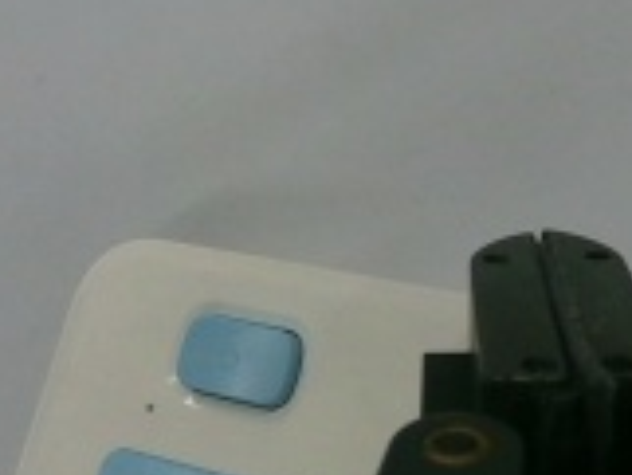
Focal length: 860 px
In this image, the depth of the surface at x=280, y=139 is roughly 17.2 centimeters.
In this image, the depth of the surface at x=457, y=178 is roughly 15.4 centimeters.
In this image, the depth of the surface at x=622, y=182 is roughly 14.2 centimeters.
In this image, the depth of the surface at x=331, y=288 is roughly 12.5 centimeters.
In this image, the depth of the surface at x=21, y=64 is roughly 20.5 centimeters.
